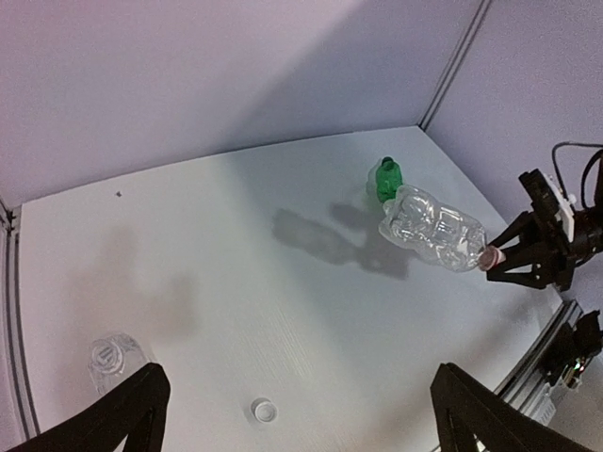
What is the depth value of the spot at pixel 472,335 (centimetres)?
roughly 53.1 centimeters

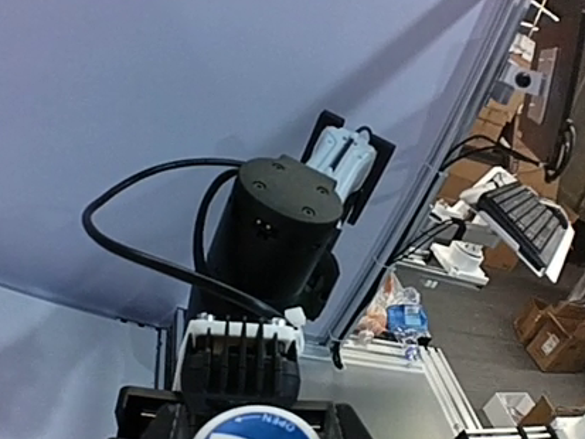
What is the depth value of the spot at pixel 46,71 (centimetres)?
roughly 56.3 centimeters

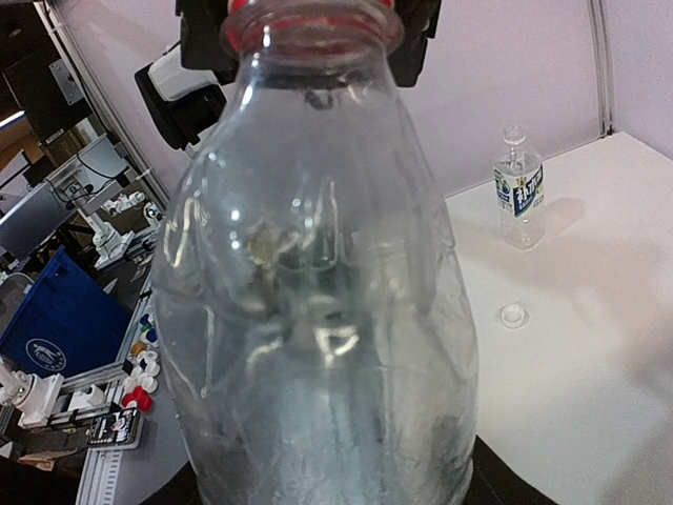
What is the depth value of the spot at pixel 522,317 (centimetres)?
roughly 43.7 centimeters

